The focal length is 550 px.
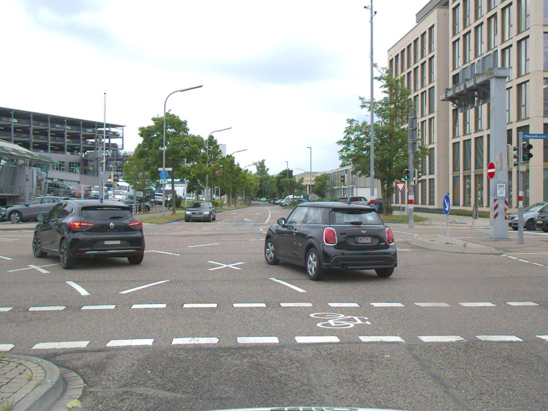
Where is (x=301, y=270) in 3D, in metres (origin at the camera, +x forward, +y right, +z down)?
(11.73, 0.58, 1.31)

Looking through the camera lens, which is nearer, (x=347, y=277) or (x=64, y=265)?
(x=347, y=277)

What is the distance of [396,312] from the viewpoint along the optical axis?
7.69 meters

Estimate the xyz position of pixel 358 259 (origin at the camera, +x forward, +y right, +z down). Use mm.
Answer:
(9899, 1522, 927)

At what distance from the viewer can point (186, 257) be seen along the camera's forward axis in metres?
13.8

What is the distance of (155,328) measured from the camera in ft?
21.6

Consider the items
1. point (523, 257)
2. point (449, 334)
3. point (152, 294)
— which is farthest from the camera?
point (523, 257)

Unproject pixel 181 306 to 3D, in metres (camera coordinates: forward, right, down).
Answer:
(7.89, -1.31, 1.37)

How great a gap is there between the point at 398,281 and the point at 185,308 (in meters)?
4.28

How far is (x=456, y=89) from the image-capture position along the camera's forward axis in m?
23.0

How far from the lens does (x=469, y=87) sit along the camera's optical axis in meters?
21.9

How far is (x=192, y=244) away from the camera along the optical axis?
17266 millimetres

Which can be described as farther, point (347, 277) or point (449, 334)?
point (347, 277)

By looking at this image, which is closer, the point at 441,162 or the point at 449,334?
the point at 449,334

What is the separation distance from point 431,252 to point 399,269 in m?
4.01

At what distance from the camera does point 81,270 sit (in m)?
11.6

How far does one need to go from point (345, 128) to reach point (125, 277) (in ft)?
119

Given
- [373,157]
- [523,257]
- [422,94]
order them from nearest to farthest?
1. [523,257]
2. [373,157]
3. [422,94]

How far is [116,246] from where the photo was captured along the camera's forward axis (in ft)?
37.9

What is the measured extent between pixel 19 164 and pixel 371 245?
2711 inches

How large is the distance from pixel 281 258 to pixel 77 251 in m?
4.28

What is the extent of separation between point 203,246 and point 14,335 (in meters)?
10.5

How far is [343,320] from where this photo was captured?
7.05 m
